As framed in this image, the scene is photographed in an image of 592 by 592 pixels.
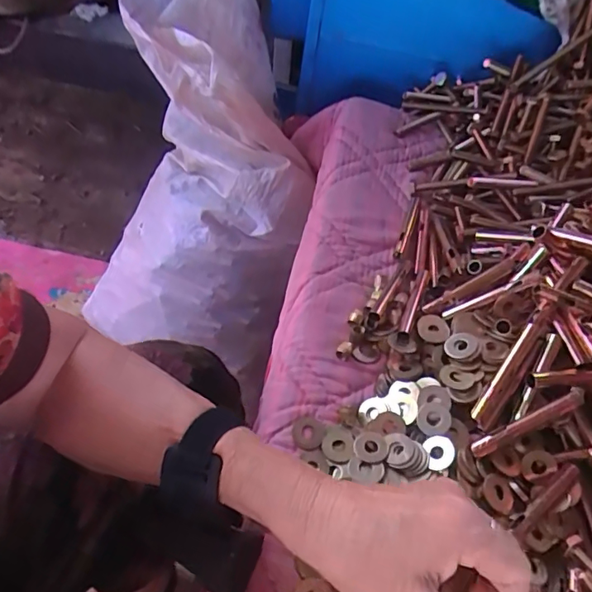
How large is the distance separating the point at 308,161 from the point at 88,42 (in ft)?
2.467

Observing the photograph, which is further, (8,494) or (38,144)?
(38,144)

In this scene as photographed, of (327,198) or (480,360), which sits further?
(327,198)

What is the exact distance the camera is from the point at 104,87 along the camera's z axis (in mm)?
1314

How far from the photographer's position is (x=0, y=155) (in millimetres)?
1320

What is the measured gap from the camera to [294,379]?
40.1 centimetres

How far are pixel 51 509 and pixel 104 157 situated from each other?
1213mm

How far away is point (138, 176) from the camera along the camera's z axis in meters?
1.324

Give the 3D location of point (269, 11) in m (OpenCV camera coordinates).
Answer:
(-0.041, -0.429, 0.752)

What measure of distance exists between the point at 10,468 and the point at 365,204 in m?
0.386

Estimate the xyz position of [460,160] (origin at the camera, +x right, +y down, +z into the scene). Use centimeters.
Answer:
(17.8, -14.6, 53.9)

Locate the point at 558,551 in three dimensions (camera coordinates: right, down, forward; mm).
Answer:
(182, 177, 345)

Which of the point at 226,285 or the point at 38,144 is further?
the point at 38,144

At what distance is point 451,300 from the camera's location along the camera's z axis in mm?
432

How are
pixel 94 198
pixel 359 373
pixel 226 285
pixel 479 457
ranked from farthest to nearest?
pixel 94 198 → pixel 226 285 → pixel 359 373 → pixel 479 457

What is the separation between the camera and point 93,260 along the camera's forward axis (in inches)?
43.98

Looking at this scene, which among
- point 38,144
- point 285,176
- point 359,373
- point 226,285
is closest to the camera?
point 359,373

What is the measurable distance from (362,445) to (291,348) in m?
0.099

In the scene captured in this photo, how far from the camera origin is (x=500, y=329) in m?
0.377

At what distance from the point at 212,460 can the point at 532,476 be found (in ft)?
0.773

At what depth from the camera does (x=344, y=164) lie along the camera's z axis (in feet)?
1.754

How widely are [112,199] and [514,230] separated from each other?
1.040 metres

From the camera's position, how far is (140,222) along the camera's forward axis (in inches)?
30.13
